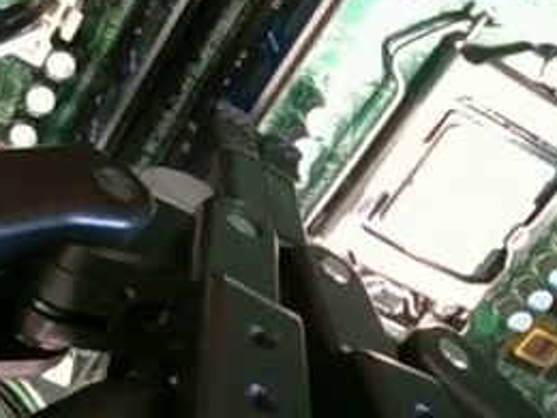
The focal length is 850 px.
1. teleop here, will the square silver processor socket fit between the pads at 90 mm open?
yes
